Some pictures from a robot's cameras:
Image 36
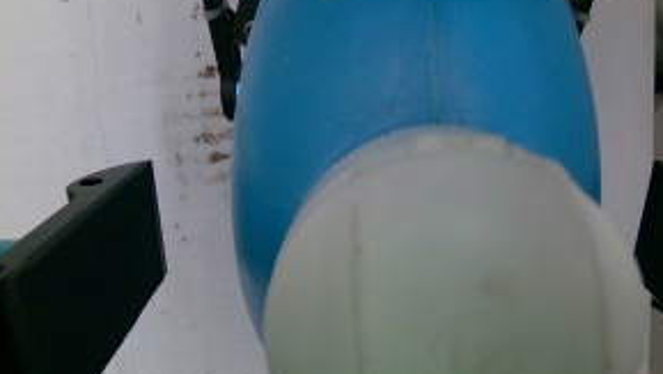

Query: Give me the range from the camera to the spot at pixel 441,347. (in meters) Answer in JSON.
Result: {"answer_m": 0.050}
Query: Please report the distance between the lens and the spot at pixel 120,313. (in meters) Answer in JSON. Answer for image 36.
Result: {"answer_m": 0.086}
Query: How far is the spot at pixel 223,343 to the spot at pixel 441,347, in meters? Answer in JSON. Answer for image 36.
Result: {"answer_m": 0.259}
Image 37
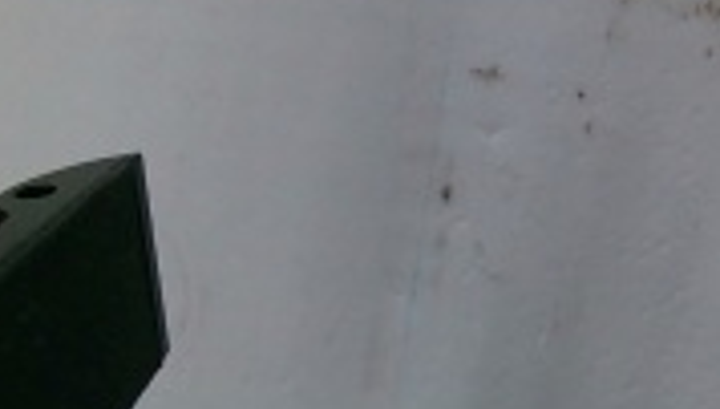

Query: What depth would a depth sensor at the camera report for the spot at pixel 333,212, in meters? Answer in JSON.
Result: {"answer_m": 0.231}
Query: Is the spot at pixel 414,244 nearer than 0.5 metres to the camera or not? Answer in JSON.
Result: {"answer": true}
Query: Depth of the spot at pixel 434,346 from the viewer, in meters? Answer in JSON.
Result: {"answer_m": 0.229}
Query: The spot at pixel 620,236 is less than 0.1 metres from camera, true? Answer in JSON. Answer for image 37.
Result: {"answer": false}
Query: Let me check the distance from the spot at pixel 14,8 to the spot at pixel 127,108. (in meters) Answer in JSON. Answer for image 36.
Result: {"answer_m": 0.078}
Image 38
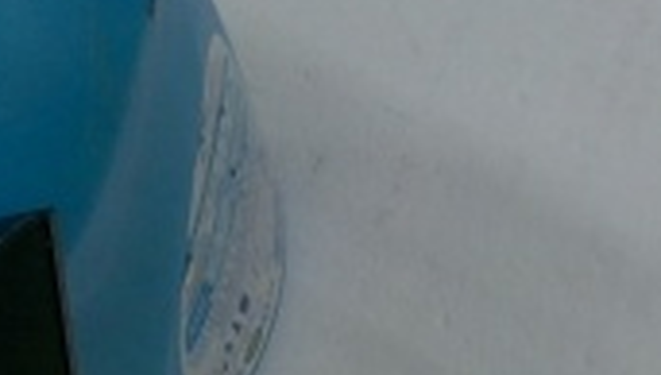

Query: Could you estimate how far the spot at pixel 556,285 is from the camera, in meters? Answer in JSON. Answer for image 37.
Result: {"answer_m": 0.217}
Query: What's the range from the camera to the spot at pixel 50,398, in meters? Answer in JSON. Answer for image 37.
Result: {"answer_m": 0.082}
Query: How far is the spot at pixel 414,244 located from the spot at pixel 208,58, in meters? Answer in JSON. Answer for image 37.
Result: {"answer_m": 0.072}
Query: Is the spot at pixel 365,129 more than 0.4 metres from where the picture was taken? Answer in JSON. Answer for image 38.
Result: {"answer": false}
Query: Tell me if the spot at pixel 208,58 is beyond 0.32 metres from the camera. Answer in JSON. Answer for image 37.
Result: {"answer": false}
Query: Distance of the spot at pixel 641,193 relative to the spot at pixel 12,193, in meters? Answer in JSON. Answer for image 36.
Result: {"answer_m": 0.347}
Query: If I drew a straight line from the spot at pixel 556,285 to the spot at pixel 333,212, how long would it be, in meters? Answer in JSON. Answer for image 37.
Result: {"answer_m": 0.060}
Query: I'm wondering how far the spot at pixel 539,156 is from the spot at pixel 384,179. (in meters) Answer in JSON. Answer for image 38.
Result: {"answer_m": 0.050}
